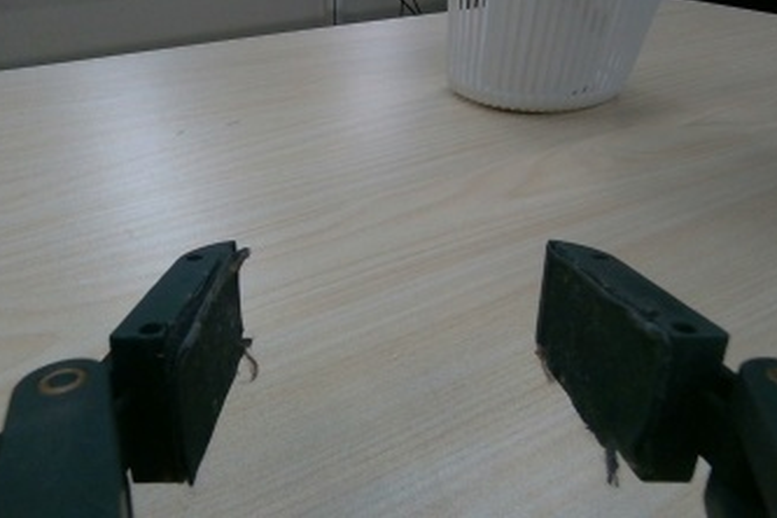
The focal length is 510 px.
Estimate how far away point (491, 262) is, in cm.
21.6
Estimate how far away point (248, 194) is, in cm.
26.3
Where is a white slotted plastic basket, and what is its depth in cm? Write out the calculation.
Pixel: (551, 26)
Opposite edges: (449, 35), (645, 35)
Apparent span = 645 - 449 = 196 px
Physical span ≈ 12.8 cm
Depth = focal length · physical span / apparent span = 510 · 12.8 / 196 = 33.3 cm
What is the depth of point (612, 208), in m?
0.25
